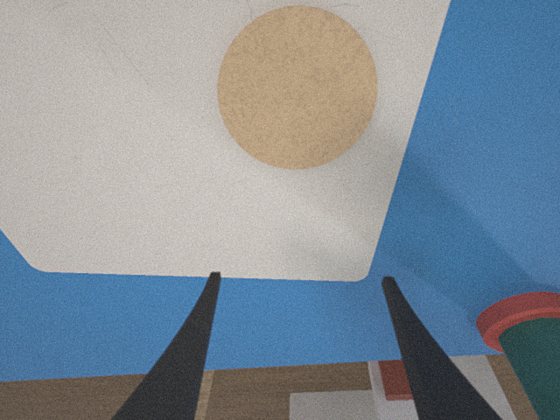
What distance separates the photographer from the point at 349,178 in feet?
0.71

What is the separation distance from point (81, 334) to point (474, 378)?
4.311 feet

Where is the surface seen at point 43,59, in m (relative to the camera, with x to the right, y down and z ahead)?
(-0.137, -0.087, 0.172)

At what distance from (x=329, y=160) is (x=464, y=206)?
0.377 ft

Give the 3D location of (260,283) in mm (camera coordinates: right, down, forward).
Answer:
(-20, 75, 300)

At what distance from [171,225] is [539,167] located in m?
0.28

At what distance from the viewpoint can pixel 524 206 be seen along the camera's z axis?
22.7 centimetres

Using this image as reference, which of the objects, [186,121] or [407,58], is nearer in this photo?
[407,58]

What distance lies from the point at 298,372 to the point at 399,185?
8.863ft

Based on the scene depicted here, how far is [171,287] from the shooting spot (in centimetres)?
31.0

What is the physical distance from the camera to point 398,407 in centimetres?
190.5

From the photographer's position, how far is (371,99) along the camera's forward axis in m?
0.17

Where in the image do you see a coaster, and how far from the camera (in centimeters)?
(297, 87), 17.2 centimeters

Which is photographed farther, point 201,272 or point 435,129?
point 201,272

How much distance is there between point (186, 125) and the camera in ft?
0.64

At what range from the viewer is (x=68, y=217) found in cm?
25.0

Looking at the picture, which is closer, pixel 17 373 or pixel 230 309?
pixel 230 309

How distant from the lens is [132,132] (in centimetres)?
19.9
